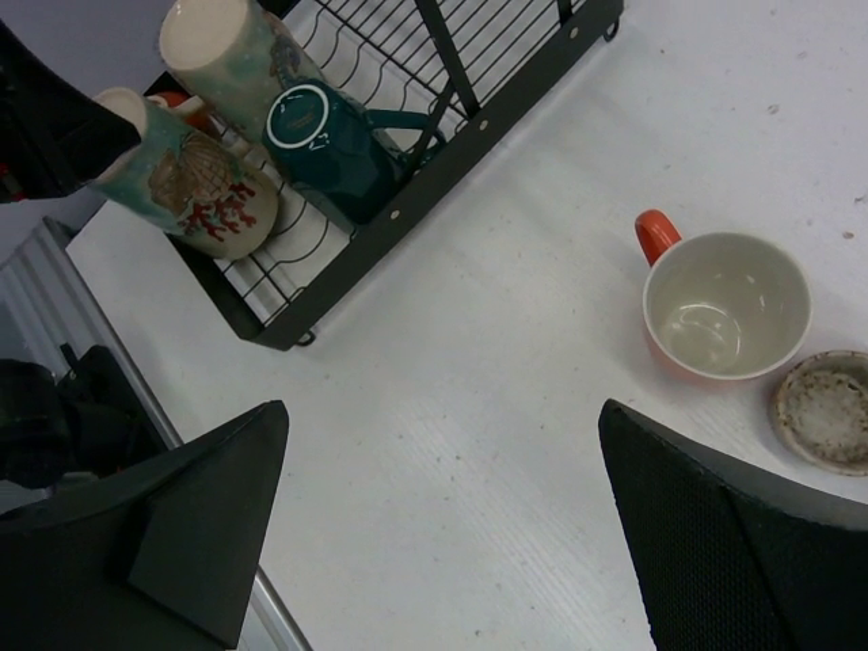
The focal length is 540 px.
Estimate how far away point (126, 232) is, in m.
0.572
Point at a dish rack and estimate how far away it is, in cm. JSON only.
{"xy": [505, 57], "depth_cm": 46.4}
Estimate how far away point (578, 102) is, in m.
0.436
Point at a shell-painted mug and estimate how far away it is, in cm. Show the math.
Position in the image: (179, 179)
Endpoints: (149, 220), (201, 133)
Apparent size = √((201 − 149)² + (220 − 133)²) = 101 px
Real size ≈ 7.6 cm
Depth = focal length × real size ÷ apparent size = 540 × 7.6 ÷ 101 = 40.6 cm
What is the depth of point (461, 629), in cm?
38.1
